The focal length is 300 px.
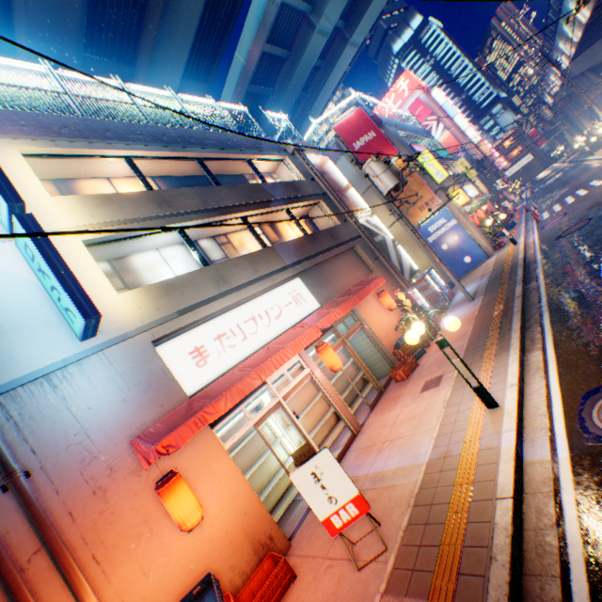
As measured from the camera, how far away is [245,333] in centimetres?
884

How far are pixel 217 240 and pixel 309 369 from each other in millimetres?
5878

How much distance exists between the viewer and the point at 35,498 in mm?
4434

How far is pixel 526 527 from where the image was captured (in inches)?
148

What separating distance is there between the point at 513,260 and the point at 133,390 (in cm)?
1721

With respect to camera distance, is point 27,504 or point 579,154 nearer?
point 27,504

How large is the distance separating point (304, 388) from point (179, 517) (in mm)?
6446

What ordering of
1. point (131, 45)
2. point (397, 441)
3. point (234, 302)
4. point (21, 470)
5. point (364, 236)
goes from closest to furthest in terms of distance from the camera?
point (21, 470) < point (397, 441) < point (234, 302) < point (364, 236) < point (131, 45)

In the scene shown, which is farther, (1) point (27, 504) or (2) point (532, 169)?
(2) point (532, 169)

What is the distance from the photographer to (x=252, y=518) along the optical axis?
6.24 meters

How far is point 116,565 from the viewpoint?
15.7ft

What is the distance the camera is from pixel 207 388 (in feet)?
22.5

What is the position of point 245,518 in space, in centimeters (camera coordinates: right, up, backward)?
(-115, -446, -616)

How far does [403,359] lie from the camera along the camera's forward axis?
37.4 ft

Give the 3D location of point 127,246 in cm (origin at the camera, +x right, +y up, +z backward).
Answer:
(-493, 154, -855)

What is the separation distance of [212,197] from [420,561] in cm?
1097

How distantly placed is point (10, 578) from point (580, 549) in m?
6.89

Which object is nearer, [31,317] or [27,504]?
[27,504]

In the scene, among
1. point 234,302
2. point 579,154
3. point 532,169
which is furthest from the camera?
point 532,169

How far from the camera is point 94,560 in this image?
15.4ft

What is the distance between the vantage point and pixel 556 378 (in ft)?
19.0

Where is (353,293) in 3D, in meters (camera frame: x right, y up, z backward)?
(2.04, 0.28, -11.79)

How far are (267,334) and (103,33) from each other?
907 inches
